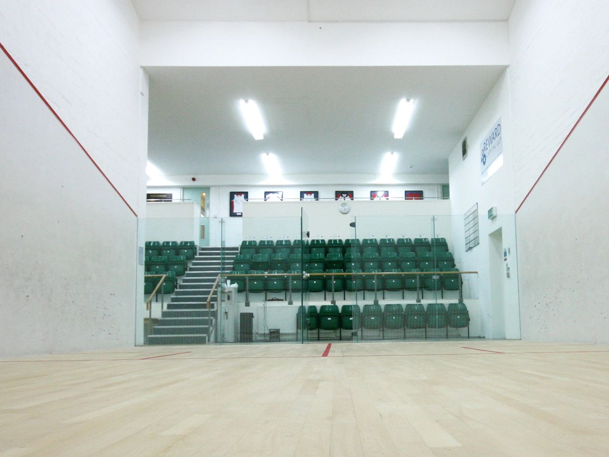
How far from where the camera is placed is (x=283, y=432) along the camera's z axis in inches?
35.5

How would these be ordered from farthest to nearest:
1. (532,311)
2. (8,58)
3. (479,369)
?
(532,311) > (8,58) > (479,369)

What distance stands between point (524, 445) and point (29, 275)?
3925 mm

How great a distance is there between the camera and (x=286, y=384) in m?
1.72

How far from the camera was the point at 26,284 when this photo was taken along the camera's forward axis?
12.7 ft

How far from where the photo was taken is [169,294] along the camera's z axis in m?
6.36

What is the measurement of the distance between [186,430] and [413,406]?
0.51m

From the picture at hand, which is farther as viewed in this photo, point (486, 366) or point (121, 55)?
point (121, 55)

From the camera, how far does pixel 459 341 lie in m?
5.64

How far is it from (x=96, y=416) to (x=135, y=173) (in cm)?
538

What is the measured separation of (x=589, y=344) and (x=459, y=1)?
4.15 meters

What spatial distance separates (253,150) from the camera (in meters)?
9.80

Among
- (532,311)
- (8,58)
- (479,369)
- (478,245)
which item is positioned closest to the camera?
(479,369)

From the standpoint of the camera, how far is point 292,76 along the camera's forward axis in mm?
6679

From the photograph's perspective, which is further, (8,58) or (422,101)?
(422,101)

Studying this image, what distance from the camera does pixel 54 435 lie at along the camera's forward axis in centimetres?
92

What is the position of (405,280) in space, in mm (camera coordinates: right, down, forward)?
(1167, 603, 5896)

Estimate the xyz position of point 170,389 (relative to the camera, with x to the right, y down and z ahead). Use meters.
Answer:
(-0.41, 0.51, 1.63)

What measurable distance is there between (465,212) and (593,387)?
6892mm

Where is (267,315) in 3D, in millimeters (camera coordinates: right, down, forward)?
(-401, 1002, 5914)

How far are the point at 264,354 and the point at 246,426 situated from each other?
2.93 meters

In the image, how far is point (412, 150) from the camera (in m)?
9.52

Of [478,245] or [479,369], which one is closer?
[479,369]
